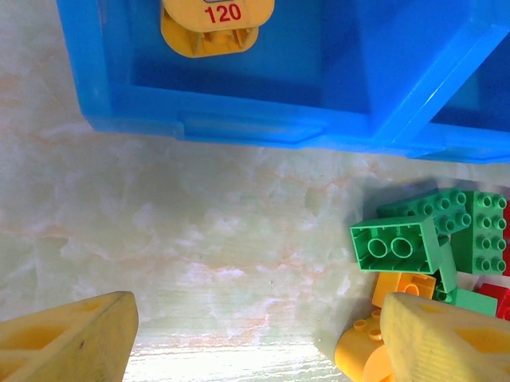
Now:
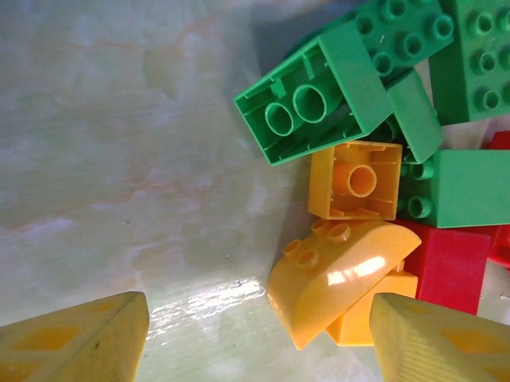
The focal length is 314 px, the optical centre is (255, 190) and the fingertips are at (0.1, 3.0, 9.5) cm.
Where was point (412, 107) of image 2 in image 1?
[445, 259]
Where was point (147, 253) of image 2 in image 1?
[276, 304]
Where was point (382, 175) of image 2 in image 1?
[422, 293]
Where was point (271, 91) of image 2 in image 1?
[377, 232]
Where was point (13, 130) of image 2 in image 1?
[232, 212]
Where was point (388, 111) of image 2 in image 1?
[441, 262]
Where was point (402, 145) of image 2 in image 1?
[436, 279]
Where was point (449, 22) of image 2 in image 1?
[469, 218]
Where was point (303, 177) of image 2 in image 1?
[371, 280]
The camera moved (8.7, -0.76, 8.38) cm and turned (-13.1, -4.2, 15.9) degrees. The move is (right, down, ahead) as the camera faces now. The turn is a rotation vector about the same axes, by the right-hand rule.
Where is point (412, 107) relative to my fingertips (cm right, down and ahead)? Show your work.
In image 1: (445, 259)
Lens distortion: small
Corrected for the turn = (445, 259) rotated by (13.1, 4.2, -15.9) degrees = (479, 129)
Disparity in x = 479 - 412 = 67 px
Pixels from centre = 479 - 255 = 224 px
Depth = (focal length · move right - pixels from centre · move ahead) / disparity = (314 · 8.7 - 224 · 8.38) / 67 = (2731.8 - 1877.12) / 67 = 854.68 / 67 = 12.8 cm
Right of the camera = (x - centre x) · depth / focal length = (412 - 255) · 12.8 / 314 = 6.4 cm
Down from the camera = (y - centre y) · depth / focal length = (107 - 190) · 12.8 / 314 = -3.4 cm
Offset = (right, down, depth) - fingertips = (6.4, -3.4, 12.8) - (0.1, 3.0, 9.5) = (6.3, -6.4, 3.3) cm
Between the fingers? no
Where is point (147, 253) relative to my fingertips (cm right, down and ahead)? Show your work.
In image 1: (276, 304)
Lens distortion: small
Corrected for the turn = (276, 304) rotated by (13.1, 4.2, -15.9) degrees = (317, 217)
Disparity in x = 317 - 147 = 170 px
Pixels from centre = 317 - 255 = 62 px
Depth = (focal length · move right - pixels from centre · move ahead) / disparity = (314 · 8.7 - 62 · 8.38) / 170 = (2731.8 - 519.56) / 170 = 2212.24 / 170 = 13.0 cm
Right of the camera = (x - centre x) · depth / focal length = (147 - 255) · 13.0 / 314 = -4.5 cm
Down from the camera = (y - centre y) · depth / focal length = (253 - 190) · 13.0 / 314 = 2.6 cm
Offset = (right, down, depth) - fingertips = (-4.5, 2.6, 13.0) - (0.1, 3.0, 9.5) = (-4.6, -0.4, 3.5) cm
Between the fingers? no
